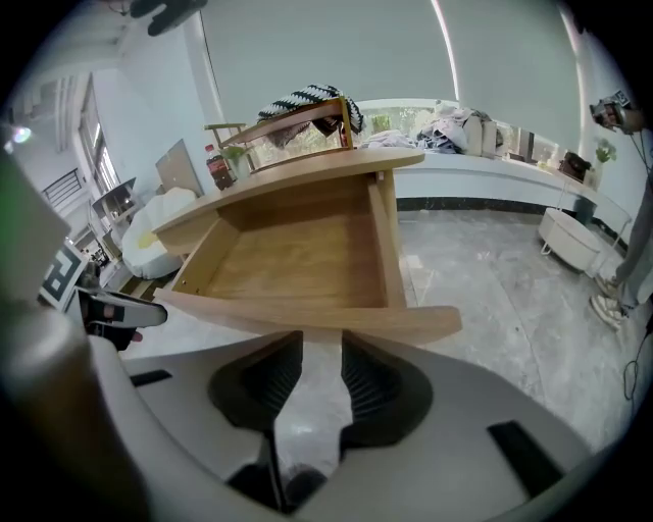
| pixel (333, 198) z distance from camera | 36.7 cm. |
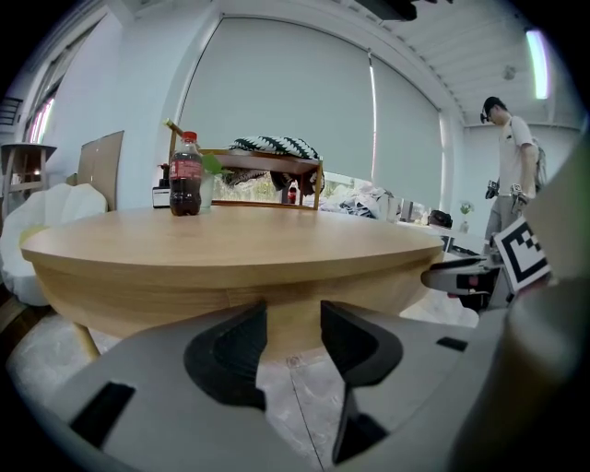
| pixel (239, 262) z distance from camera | 7.9 cm. |
